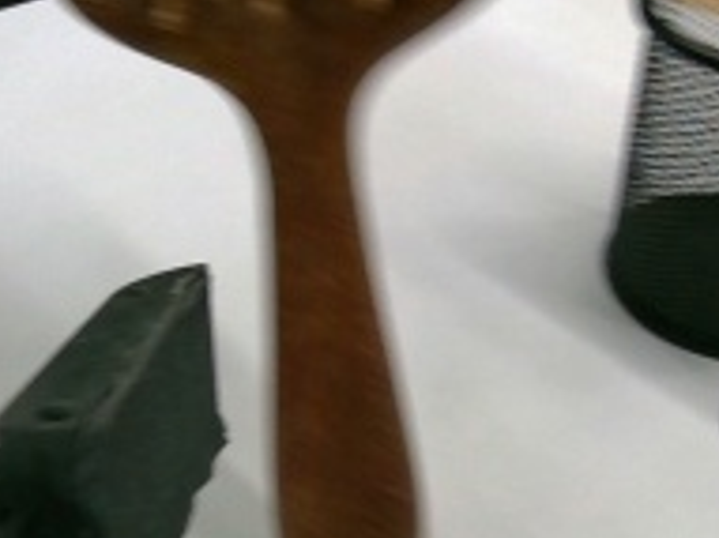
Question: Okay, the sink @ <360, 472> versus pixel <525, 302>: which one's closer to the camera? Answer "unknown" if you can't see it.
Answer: unknown

Question: Find a handle and give the pixel. Answer "unknown" if you can't see it.
Answer: <333, 363>

